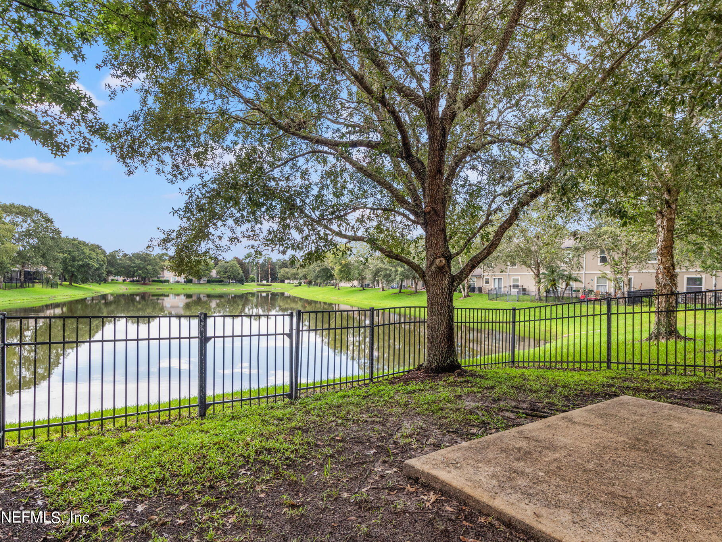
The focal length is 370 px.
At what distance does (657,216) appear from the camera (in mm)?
11411

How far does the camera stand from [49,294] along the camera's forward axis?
4091 centimetres

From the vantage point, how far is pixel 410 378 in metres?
7.47

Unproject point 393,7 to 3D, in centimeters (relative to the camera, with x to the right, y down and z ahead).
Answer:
(48, -385, 542)

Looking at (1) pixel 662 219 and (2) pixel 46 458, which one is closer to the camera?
(2) pixel 46 458

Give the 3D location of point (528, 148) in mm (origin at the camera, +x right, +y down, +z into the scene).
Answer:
(3773, -2765, 8399)

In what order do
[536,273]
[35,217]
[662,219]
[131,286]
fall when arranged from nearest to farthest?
1. [662,219]
2. [536,273]
3. [35,217]
4. [131,286]

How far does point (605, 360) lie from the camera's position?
9.66m

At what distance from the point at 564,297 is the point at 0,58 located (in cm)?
4163

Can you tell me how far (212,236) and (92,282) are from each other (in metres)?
74.0

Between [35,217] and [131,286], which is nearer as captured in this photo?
[35,217]

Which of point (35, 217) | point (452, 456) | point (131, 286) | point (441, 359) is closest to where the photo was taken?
point (452, 456)

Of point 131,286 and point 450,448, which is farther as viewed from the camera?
point 131,286

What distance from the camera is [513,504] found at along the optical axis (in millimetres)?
2554

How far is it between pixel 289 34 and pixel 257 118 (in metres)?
2.79

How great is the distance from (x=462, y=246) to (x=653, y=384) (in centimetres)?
441

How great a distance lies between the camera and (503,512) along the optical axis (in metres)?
2.48

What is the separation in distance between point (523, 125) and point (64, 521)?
372 inches

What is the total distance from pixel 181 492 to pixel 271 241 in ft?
16.8

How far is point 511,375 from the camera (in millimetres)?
7744

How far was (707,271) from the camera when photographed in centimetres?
2095

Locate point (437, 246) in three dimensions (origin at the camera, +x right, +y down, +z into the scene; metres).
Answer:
(1.59, -0.50, 7.71)

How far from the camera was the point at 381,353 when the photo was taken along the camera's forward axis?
1415 centimetres
